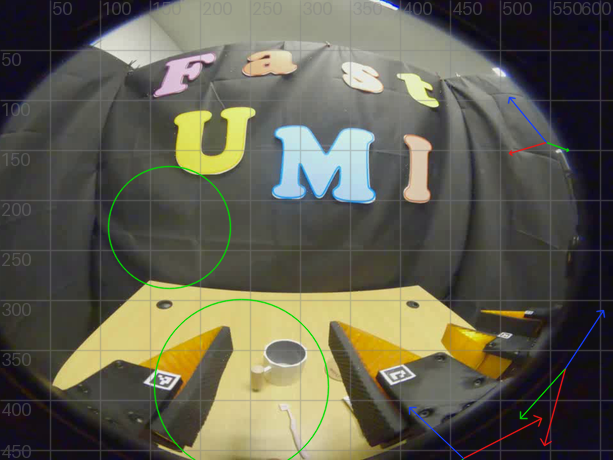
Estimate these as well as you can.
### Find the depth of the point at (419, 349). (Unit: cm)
42.0

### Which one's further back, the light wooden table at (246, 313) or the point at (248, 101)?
point at (248, 101)

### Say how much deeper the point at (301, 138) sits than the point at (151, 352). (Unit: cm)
42.4

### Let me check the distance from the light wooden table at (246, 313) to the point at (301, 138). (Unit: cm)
73.9

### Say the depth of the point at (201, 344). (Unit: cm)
9.6

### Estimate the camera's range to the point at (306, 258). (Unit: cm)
78.7

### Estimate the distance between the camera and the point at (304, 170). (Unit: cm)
73.4

